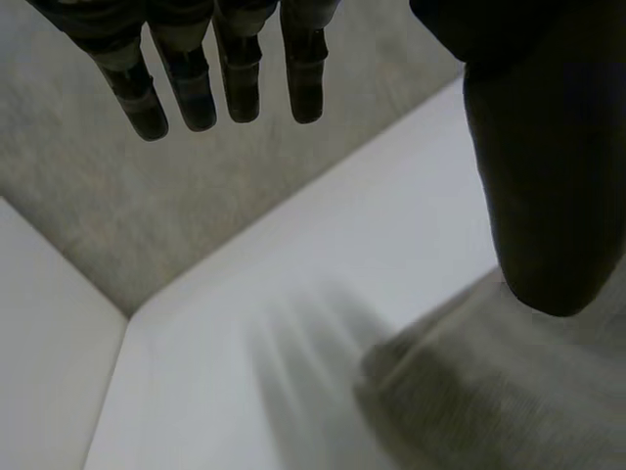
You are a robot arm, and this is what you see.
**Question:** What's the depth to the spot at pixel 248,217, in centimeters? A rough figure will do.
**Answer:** 63 centimeters

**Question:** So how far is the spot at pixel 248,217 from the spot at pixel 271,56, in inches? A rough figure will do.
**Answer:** 10 inches

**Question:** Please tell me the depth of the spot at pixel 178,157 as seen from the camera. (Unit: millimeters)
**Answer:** 569 millimeters

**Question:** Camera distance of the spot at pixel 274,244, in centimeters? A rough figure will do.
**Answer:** 51 centimeters

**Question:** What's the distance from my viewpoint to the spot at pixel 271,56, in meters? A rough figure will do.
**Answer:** 0.57 meters

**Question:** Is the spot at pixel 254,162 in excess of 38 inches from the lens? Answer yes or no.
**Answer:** no

